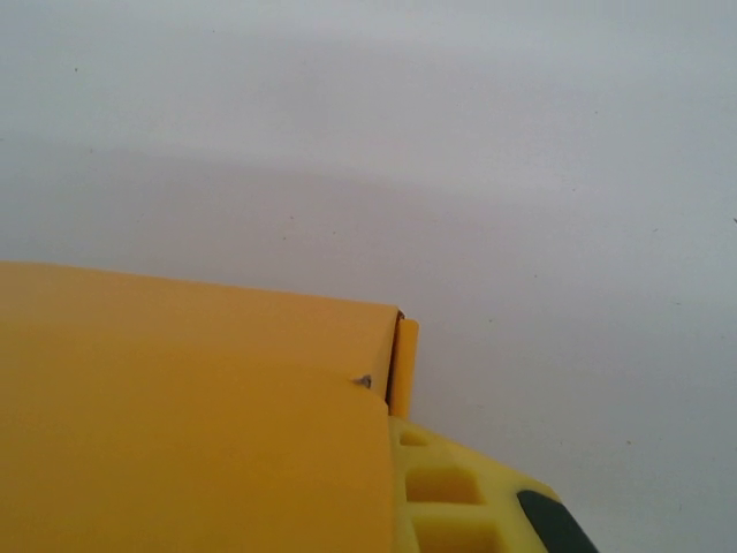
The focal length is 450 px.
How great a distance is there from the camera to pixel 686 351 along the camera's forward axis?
0.574 feet

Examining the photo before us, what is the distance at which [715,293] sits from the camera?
0.603 feet

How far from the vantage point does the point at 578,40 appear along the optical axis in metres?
0.242

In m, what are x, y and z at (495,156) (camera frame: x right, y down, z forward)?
(0.060, -0.057, 0.215)

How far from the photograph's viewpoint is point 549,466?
16.2cm

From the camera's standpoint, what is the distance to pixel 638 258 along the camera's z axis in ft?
0.627

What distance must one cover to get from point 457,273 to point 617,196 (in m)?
0.084

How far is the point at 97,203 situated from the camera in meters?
0.214

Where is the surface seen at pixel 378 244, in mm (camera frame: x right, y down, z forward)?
(3, -14, 199)

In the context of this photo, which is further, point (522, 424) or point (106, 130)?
point (106, 130)

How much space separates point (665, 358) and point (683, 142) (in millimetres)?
109

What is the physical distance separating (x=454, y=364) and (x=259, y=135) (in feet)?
0.479

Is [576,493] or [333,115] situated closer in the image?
[576,493]

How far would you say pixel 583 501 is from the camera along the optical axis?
157 mm

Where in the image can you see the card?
[184, 403]

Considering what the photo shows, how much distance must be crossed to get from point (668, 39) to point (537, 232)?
0.472 feet

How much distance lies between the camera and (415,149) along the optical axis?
0.715 feet

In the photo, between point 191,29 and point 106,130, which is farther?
point 191,29
